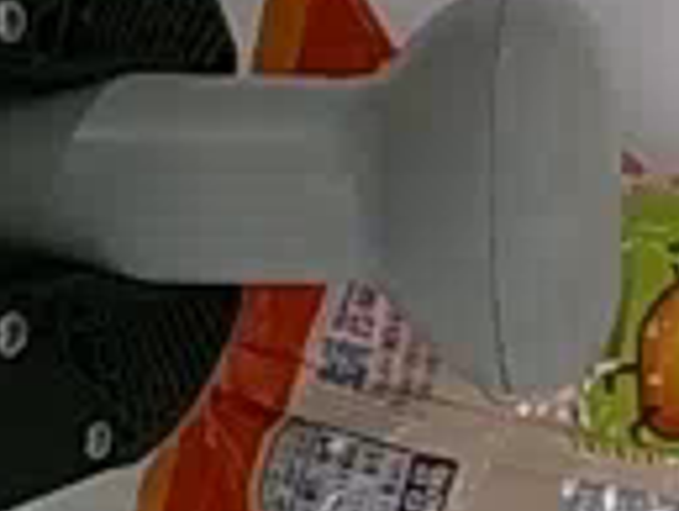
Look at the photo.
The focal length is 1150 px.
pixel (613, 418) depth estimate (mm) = 250
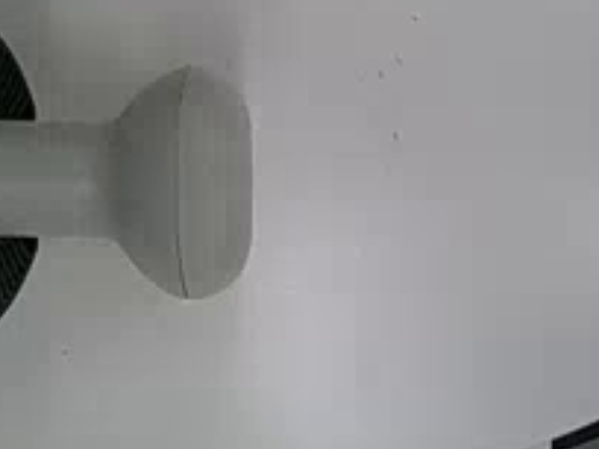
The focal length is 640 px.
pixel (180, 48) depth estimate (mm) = 237
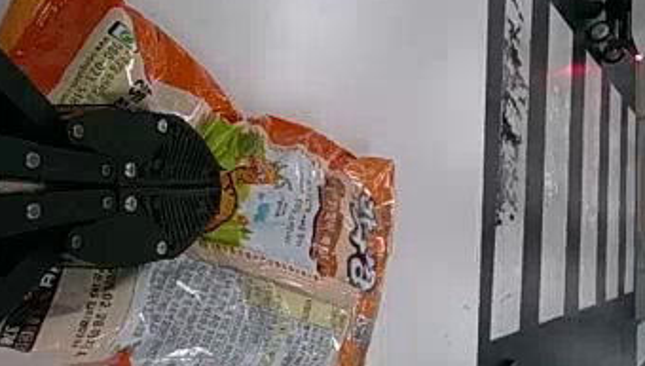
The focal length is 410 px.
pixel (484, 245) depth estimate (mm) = 1981
